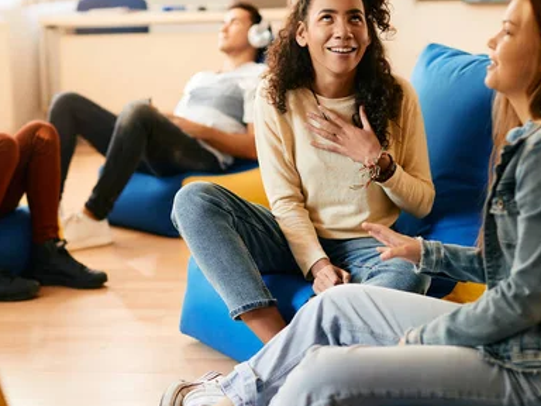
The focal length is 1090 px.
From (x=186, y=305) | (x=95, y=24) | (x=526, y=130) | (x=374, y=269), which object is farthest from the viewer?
(x=95, y=24)

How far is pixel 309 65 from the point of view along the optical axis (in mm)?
2781

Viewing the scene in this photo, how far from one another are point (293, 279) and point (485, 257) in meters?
0.87

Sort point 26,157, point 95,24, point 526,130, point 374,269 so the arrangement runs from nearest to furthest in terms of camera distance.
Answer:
point 526,130, point 374,269, point 26,157, point 95,24

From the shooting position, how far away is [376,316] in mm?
2070

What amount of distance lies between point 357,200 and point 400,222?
0.33 m

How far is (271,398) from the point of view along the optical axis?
211cm

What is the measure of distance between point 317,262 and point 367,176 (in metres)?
0.26

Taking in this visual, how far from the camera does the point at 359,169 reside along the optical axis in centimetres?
265

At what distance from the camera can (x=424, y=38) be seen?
8282mm

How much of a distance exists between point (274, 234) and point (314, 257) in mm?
151

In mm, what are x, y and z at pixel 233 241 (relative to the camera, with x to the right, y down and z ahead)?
(-88, 91, 2559)

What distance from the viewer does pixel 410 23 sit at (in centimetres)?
829

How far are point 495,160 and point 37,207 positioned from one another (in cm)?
210

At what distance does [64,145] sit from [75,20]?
2.67m

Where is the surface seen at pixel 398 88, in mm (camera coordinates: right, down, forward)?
(318, -286, 2726)

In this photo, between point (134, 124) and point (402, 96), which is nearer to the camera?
point (402, 96)

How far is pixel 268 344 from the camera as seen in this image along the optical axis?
2.17m

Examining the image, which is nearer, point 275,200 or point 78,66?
point 275,200

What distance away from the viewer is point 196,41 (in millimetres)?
7060

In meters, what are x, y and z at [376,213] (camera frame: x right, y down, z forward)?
(0.26, 0.03, 2.68)

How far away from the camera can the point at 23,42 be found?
691 centimetres

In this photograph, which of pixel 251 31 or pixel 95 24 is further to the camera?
pixel 95 24
